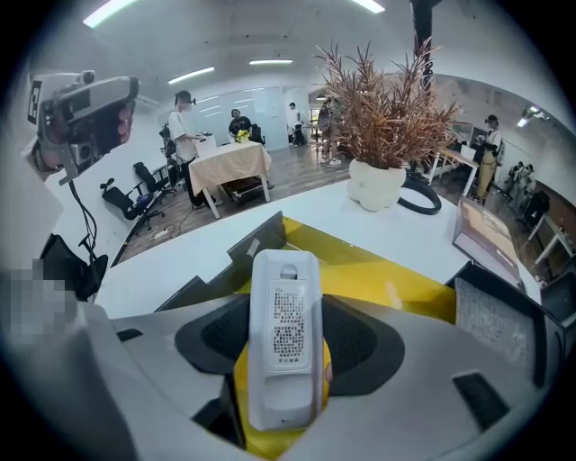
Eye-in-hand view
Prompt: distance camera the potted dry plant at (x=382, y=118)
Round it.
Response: About 0.12m.

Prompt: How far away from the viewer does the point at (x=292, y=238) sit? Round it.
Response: About 0.19m.

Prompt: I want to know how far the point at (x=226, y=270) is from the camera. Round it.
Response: About 0.13m.

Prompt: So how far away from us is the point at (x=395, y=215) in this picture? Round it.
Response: About 0.22m.

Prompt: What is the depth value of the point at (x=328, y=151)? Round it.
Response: About 2.85m.

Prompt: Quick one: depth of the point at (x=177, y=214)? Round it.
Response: About 2.14m.

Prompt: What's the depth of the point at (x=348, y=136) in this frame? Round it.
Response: About 0.19m.

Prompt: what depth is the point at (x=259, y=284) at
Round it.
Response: About 0.09m.

